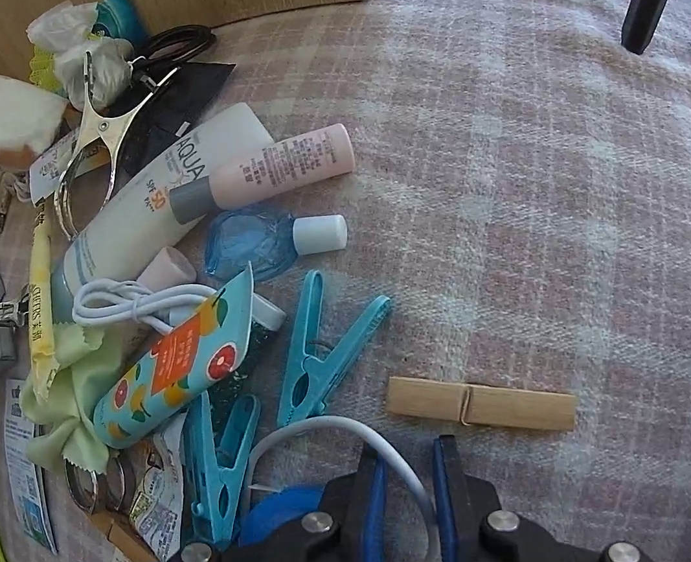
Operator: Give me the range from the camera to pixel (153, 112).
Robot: 0.195 metres
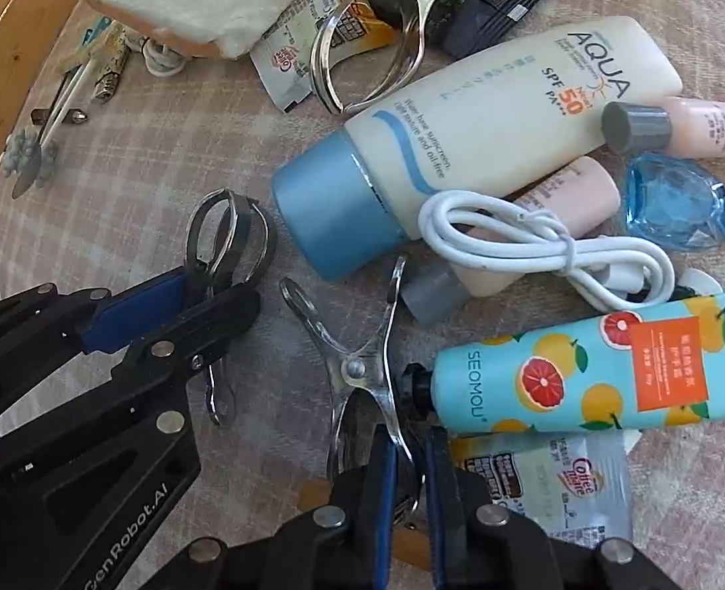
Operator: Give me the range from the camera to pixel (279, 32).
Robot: 0.145 metres
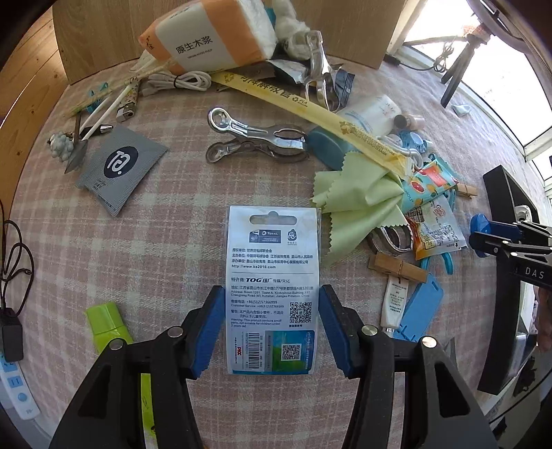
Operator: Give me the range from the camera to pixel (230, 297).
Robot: 0.118 metres
